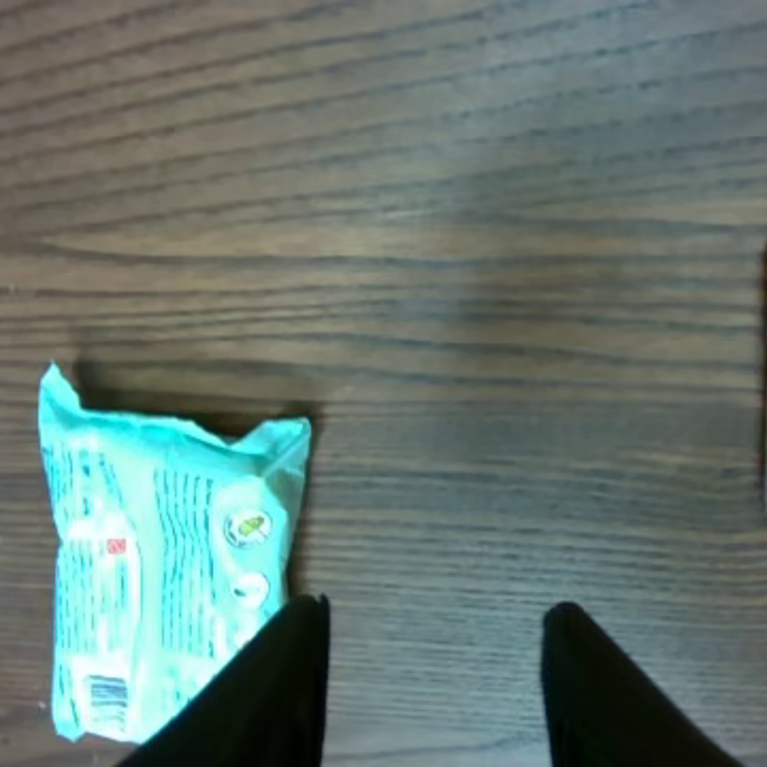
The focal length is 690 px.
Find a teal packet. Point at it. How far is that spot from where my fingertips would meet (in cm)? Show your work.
Where the fingertips would meet: at (440, 634), depth ~ 9.5 cm
Teal packet: at (175, 499), depth ~ 18.9 cm
Ahead = object depth - fingertip depth = 18.9 - 9.5 = 9.4 cm
Right of the fingertips ~ -7.3 cm
Down from the fingertips ~ -0.2 cm
Total distance = sqrt(ahead**2 + right**2 + down**2) = sqrt(9.4**2 + (-7.3)**2 + (-0.2)**2) = 11.9 cm
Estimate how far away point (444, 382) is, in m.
0.19
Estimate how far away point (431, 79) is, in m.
0.18
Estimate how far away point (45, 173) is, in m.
0.20
